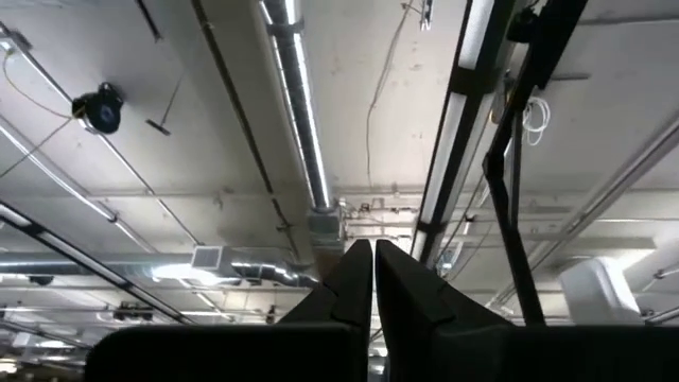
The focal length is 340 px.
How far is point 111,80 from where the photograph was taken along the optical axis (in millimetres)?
2440

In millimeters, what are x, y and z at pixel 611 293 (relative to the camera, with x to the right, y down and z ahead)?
(2748, 1015, 3471)

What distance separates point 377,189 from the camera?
10.446ft

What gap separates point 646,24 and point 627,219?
211.4cm

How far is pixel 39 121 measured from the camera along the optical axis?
2759mm

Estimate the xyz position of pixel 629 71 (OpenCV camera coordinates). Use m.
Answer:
(1.800, -0.767, 2.131)

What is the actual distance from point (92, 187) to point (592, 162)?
460.6 cm

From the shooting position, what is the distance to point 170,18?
205.0 centimetres

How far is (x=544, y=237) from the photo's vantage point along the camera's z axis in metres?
3.576

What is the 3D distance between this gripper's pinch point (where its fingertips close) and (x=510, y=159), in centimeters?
94.9

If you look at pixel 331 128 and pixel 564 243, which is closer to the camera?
pixel 331 128

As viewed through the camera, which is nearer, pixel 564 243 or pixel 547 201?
pixel 547 201

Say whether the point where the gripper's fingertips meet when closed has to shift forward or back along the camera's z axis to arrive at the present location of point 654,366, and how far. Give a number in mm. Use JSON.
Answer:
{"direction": "back", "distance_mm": 73}

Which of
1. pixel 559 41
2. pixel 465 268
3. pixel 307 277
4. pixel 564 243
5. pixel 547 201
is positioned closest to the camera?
pixel 559 41

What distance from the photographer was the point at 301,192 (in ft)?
11.156

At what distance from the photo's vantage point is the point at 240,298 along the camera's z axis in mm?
5234

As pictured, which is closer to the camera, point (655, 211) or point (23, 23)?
point (23, 23)

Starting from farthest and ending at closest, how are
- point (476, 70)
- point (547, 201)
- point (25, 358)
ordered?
1. point (25, 358)
2. point (547, 201)
3. point (476, 70)

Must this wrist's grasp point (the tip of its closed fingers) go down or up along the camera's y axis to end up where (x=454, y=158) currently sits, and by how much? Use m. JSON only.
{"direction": "up", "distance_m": 0.216}

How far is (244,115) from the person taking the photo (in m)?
2.633

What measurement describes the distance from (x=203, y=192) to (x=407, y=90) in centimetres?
227.3

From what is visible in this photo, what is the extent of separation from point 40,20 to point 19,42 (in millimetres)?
284

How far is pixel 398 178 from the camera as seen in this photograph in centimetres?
304.6

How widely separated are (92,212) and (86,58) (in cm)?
208.2

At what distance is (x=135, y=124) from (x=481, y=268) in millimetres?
3856

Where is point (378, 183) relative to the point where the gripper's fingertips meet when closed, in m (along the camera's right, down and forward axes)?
(0.312, -0.118, 3.001)

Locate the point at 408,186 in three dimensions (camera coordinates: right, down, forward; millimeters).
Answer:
(601, -71, 3114)
